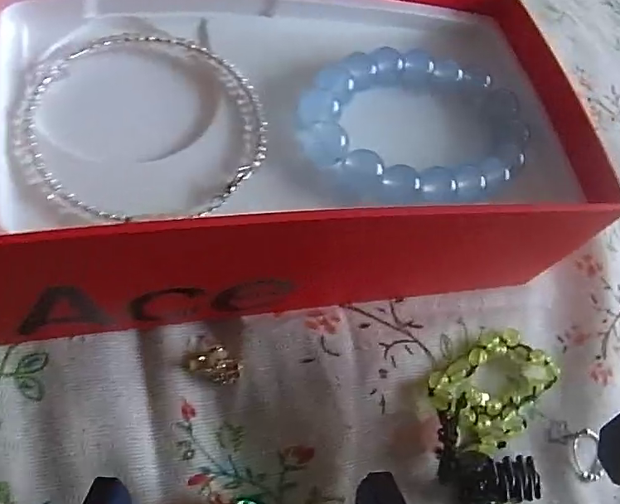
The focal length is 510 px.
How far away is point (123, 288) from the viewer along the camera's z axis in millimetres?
133

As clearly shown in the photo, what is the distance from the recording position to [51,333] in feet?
0.48

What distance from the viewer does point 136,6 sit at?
162 mm

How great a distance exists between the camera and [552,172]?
0.18 metres

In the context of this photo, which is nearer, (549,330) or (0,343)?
(0,343)

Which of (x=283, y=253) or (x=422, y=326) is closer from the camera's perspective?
(x=283, y=253)

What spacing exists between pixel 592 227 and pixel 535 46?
6.8 centimetres

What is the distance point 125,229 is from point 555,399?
6.28 inches

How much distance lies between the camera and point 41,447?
0.14 meters

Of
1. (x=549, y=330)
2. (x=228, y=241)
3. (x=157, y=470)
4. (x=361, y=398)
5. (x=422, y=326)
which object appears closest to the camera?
(x=228, y=241)

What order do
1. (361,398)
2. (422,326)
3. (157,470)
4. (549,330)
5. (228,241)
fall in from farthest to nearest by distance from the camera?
(549,330), (422,326), (361,398), (157,470), (228,241)

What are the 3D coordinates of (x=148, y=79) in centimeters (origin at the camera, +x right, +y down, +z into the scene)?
(-4.3, -4.8, 15.7)

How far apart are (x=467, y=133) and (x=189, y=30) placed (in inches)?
3.49

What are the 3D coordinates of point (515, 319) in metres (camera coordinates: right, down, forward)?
(0.073, 0.022, 0.206)

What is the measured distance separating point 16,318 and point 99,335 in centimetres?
2.9

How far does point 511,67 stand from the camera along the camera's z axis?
19.9cm

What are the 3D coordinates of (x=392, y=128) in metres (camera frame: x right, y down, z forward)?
(0.024, -0.036, 0.173)

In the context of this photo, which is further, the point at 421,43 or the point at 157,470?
the point at 421,43

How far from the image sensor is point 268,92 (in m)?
0.17

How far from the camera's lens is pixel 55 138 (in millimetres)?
140

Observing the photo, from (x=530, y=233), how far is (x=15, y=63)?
0.485 feet

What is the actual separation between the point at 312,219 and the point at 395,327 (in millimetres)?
71

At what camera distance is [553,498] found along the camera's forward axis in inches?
7.01
